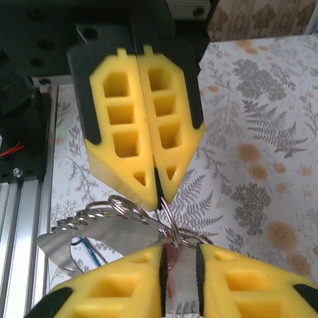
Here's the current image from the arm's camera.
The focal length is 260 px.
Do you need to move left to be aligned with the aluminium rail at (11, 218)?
Yes.
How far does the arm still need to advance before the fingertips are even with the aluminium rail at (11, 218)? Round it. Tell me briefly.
Roughly 22 centimeters.
